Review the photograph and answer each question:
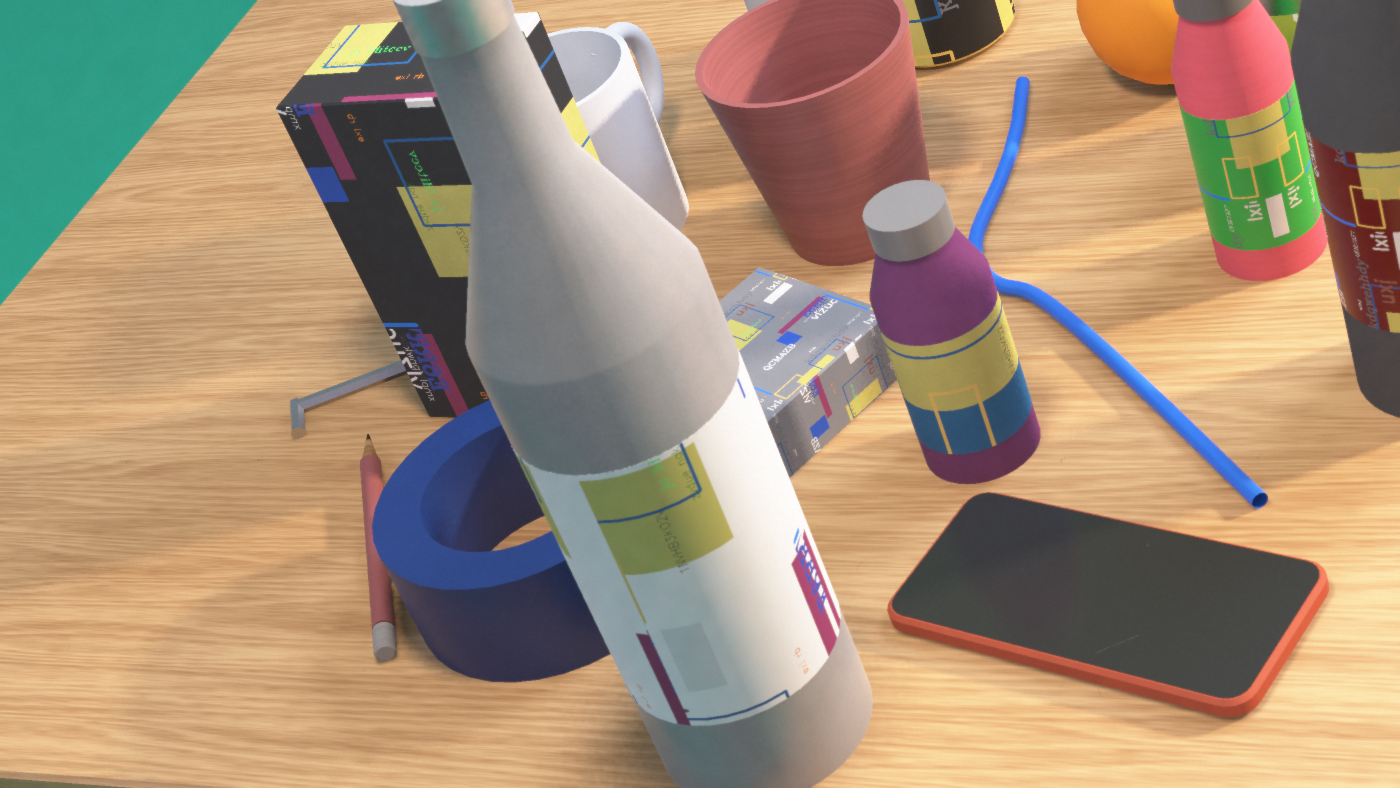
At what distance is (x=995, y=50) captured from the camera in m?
1.150

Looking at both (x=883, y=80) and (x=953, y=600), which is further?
(x=883, y=80)

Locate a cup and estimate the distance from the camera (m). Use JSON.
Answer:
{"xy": [825, 130], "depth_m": 0.998}

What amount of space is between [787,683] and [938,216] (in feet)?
0.573

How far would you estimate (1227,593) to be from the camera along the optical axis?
819 millimetres

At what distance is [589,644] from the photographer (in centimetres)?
90.2

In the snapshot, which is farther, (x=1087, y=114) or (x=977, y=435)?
(x=1087, y=114)

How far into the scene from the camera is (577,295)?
0.711 meters

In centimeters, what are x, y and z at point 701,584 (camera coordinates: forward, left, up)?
(76.6, 0.0, -5.9)

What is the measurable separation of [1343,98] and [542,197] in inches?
10.50

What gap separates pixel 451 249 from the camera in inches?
38.82

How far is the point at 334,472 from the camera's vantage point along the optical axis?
1.055m

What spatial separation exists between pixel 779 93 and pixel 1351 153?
32.6 cm

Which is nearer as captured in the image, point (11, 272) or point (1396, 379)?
point (1396, 379)

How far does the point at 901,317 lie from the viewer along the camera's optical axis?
0.874m

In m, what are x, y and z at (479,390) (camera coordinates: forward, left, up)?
(1.038, 0.092, 0.001)

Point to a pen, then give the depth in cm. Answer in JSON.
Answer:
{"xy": [374, 565], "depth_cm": 98.0}

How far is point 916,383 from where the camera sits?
893 millimetres

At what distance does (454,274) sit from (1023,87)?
11.05 inches
